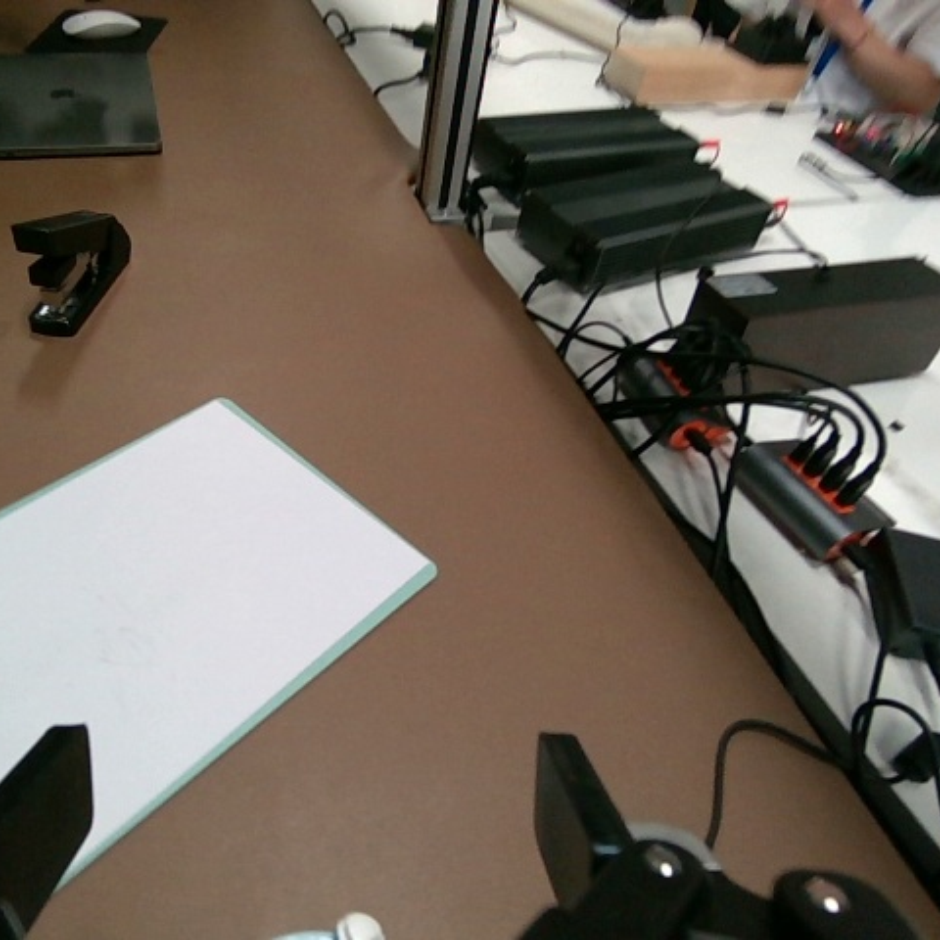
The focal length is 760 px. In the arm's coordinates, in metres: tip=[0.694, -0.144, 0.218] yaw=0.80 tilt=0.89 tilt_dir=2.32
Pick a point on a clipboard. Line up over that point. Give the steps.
Clipboard: at (163, 596)
Spot straight below the gripper: below the picture
Error right in the picture ~ -0.093 m
Error up in the picture ~ 0.188 m
Picture right, in the arm's axes = (cos(yaw), sin(yaw)) = (cos(0.80), sin(0.80)) = (0.697, 0.717)
Picture up, in the arm's axes = (-sin(yaw), cos(yaw)) = (-0.717, 0.697)
Move = error right * picture right + error up * picture up = -0.093 * (0.697, 0.717) + 0.188 * (-0.717, 0.697) = (-0.200, 0.064) m
Target = tip + move = (0.694, -0.144) + (-0.200, 0.064) = (0.494, -0.080) m
Distance to move = sqrt((-0.200)**2 + 0.064**2) = 0.210 m
Already lined up (within 0.02 m)? 0.210 >= 0.02, so no
